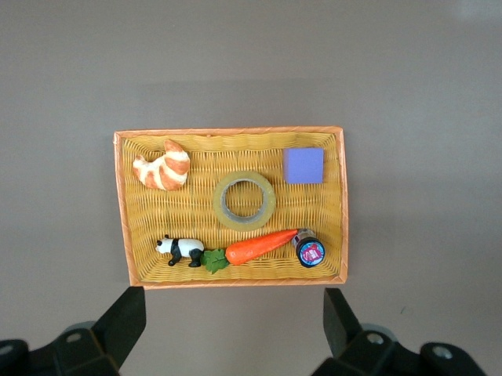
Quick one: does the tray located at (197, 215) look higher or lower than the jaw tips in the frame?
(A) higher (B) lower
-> A
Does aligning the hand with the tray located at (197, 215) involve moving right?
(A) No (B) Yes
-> A
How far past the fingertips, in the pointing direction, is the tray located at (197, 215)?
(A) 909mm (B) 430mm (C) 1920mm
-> B
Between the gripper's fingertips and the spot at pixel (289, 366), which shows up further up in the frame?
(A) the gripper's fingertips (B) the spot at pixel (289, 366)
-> A
